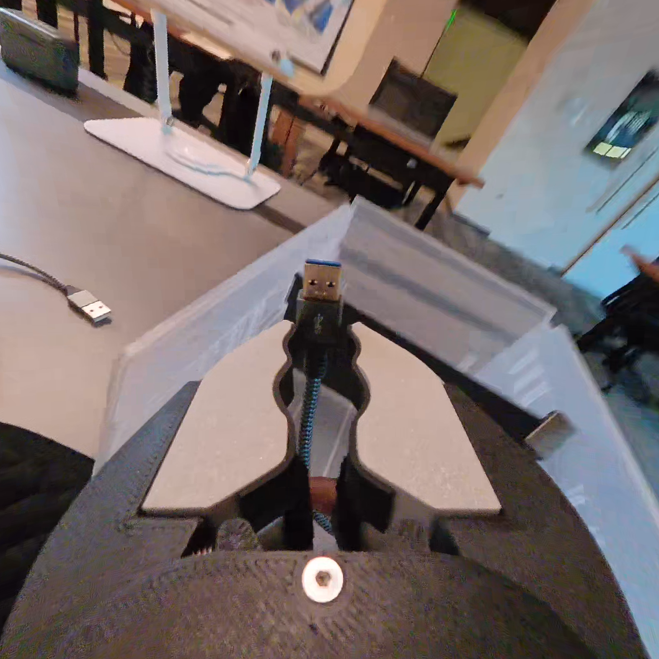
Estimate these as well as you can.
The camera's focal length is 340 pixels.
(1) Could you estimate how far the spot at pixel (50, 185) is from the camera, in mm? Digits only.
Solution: 310
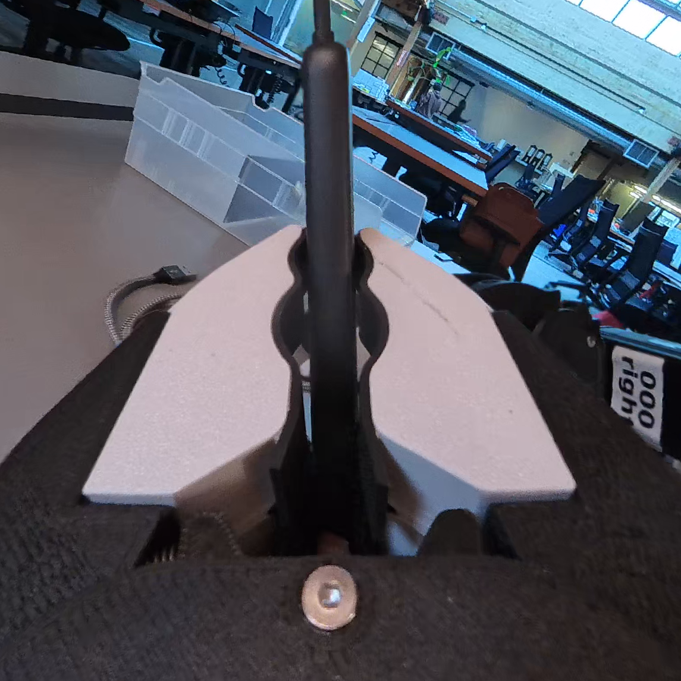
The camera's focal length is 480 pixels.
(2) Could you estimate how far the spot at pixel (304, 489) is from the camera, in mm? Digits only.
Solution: 116
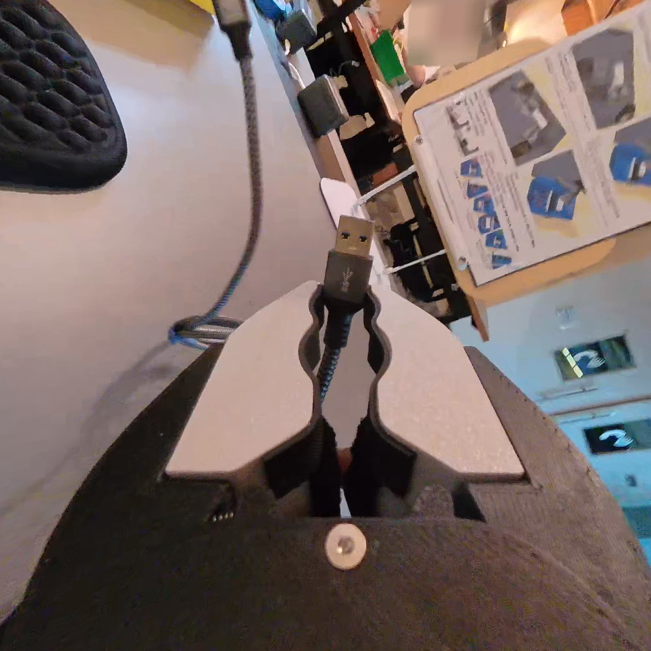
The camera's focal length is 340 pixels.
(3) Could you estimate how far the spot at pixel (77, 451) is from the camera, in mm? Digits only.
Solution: 177
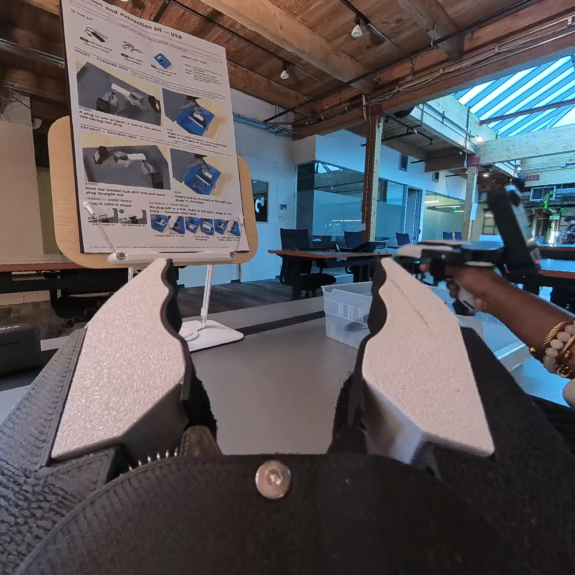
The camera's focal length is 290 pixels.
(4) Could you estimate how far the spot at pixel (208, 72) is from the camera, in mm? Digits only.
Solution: 565
